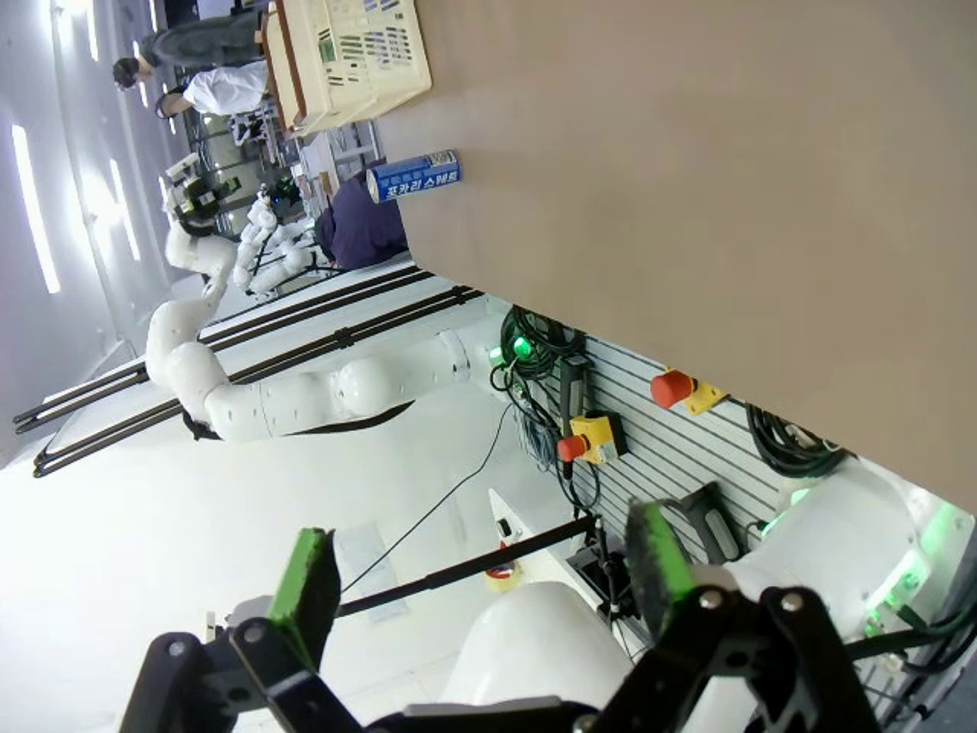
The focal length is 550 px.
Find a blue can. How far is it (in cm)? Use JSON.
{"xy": [412, 177], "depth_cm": 76.7}
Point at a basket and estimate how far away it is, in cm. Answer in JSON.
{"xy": [359, 54], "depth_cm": 69.4}
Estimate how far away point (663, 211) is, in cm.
42.7
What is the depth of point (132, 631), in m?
1.466
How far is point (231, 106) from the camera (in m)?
3.016
